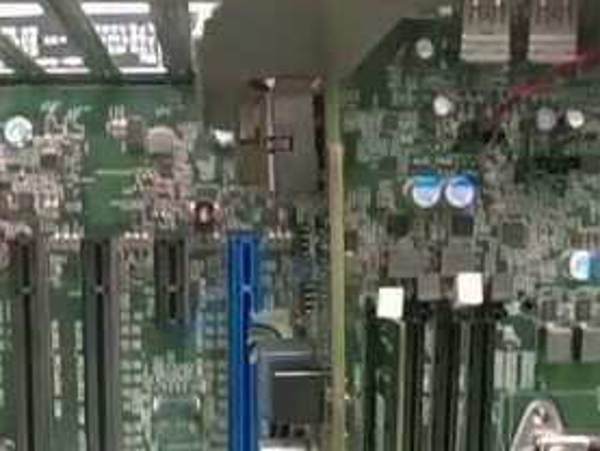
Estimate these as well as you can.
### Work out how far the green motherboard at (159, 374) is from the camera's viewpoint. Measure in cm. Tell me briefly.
Roughly 24.3 cm.

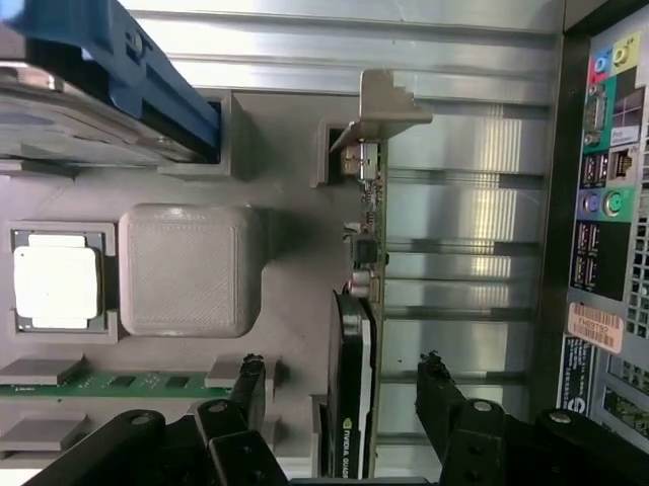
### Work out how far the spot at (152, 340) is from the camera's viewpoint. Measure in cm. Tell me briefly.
Roughly 22.6 cm.

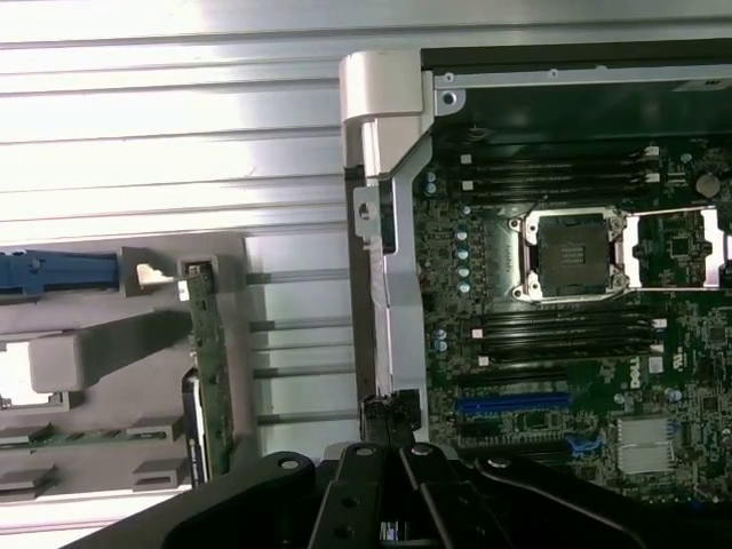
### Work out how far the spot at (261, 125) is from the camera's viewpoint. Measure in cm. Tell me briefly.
Roughly 37.0 cm.

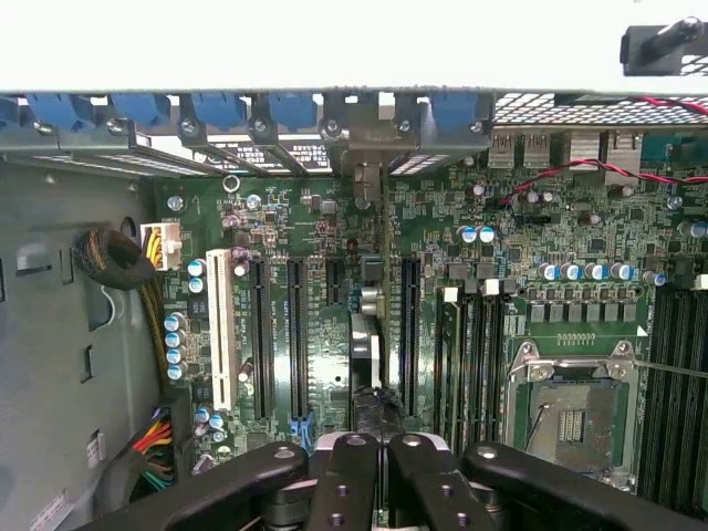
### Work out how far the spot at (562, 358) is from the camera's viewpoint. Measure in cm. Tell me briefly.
Roughly 24.4 cm.

